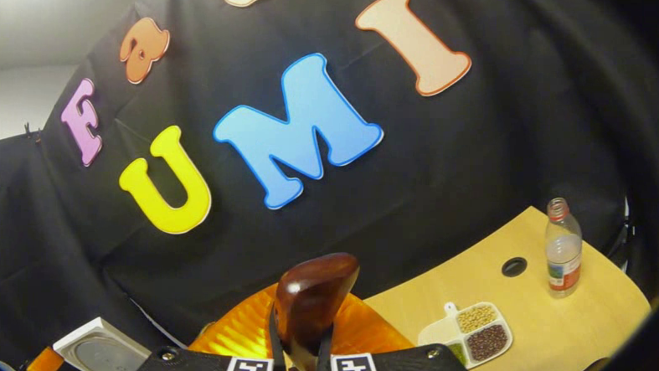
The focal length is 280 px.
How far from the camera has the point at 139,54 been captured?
0.614m

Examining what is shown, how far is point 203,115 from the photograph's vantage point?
0.620 meters

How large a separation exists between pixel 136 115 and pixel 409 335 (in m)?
0.974

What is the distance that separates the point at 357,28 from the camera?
541 millimetres

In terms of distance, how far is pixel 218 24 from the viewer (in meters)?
0.576

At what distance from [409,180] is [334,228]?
0.219 metres

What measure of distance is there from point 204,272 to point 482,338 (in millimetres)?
738

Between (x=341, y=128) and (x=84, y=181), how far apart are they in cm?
83.6

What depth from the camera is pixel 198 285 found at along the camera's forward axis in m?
0.707

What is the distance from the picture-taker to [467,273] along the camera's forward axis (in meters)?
0.514

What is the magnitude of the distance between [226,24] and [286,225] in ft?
2.120

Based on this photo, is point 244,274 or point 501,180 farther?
point 244,274

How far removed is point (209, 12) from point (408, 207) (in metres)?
0.827

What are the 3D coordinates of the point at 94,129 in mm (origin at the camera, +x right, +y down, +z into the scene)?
(-773, -202, 612)

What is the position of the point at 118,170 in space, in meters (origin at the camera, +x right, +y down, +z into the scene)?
(-0.646, -0.043, 0.637)

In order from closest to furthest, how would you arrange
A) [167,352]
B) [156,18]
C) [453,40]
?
1. [167,352]
2. [453,40]
3. [156,18]

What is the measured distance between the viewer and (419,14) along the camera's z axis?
508 mm

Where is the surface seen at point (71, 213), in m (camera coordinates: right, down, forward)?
(-0.857, 0.131, 0.581)

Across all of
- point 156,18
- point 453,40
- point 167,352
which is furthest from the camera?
point 156,18

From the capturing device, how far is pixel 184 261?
69.8cm

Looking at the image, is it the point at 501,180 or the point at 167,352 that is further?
the point at 501,180

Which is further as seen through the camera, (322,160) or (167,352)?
(322,160)

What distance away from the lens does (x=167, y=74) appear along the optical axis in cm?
61.3
